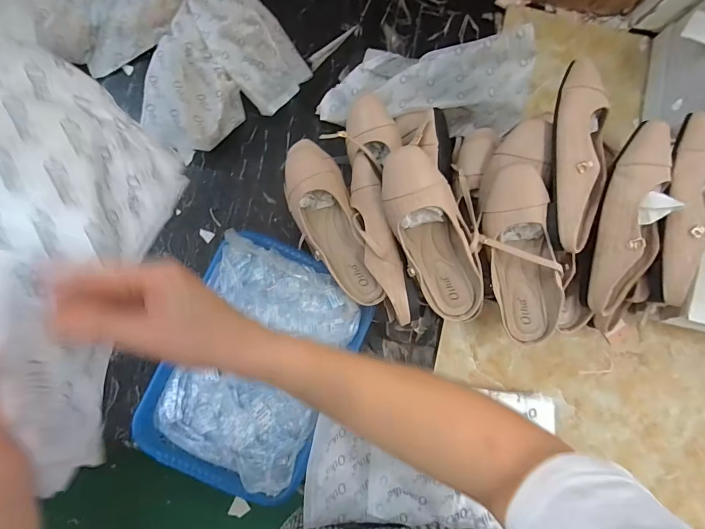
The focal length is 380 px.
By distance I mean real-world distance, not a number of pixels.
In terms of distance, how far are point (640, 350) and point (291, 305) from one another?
1.856ft

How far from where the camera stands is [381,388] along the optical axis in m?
0.260

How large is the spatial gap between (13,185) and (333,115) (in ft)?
1.513

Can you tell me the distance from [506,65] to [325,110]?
11.08 inches

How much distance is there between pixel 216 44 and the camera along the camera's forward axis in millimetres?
614

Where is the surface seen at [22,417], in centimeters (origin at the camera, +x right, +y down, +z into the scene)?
(-20.1, 9.3, 22.3)

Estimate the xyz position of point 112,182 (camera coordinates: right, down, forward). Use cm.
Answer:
(-22.9, -7.8, 35.8)

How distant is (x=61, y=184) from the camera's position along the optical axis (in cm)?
30.4

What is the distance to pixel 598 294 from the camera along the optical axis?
49.2 centimetres

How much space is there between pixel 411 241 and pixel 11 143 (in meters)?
0.407

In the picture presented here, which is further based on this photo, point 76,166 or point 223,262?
point 223,262

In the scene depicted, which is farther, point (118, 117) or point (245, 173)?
point (245, 173)

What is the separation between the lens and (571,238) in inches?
17.76

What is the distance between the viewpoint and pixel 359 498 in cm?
54.6

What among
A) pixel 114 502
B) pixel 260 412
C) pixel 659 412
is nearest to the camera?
pixel 260 412

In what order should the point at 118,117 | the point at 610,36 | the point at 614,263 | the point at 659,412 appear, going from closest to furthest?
the point at 118,117
the point at 614,263
the point at 659,412
the point at 610,36

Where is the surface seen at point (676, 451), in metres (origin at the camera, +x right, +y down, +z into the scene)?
(0.509, 0.295, 0.617)

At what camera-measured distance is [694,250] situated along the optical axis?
1.531 ft

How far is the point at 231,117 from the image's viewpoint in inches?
24.92

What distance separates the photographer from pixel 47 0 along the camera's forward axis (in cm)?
58.8

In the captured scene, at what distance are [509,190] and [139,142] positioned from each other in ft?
1.402

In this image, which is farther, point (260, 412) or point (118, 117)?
point (260, 412)

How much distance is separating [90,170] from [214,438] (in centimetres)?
36.8
